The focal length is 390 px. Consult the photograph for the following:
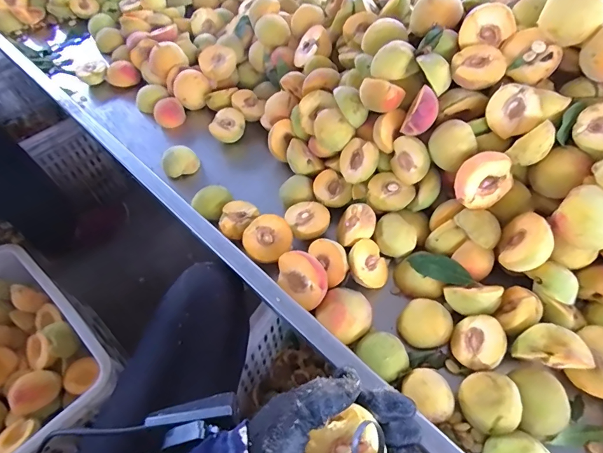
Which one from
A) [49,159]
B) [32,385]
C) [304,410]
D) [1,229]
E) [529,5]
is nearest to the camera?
[304,410]

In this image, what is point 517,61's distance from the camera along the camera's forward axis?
448mm

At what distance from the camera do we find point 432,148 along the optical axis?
1.520ft

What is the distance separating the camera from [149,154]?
0.643 meters

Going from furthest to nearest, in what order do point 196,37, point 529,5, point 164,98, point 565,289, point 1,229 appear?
point 1,229 > point 196,37 > point 164,98 > point 529,5 > point 565,289

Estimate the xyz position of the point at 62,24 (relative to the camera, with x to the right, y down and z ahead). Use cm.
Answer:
(-51.4, -43.4, 84.4)

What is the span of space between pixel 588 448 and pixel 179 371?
41.3cm

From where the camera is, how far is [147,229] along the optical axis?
3.190 feet

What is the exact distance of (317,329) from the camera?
41.0 centimetres

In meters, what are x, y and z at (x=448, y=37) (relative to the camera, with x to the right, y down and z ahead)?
(0.181, -0.232, 0.482)

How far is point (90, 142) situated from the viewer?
95.0 centimetres

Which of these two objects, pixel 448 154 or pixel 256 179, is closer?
pixel 448 154

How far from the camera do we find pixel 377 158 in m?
0.517

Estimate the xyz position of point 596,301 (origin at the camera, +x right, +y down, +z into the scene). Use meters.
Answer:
(0.325, 0.083, 0.432)

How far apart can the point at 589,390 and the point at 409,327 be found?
0.588 ft

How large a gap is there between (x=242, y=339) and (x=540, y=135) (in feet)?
1.332

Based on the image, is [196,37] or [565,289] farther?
[196,37]

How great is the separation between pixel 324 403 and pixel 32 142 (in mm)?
848

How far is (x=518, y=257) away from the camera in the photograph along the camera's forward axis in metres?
0.425

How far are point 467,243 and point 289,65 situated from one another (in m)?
0.398

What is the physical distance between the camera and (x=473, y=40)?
0.478 m

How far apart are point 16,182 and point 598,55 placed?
1.048m
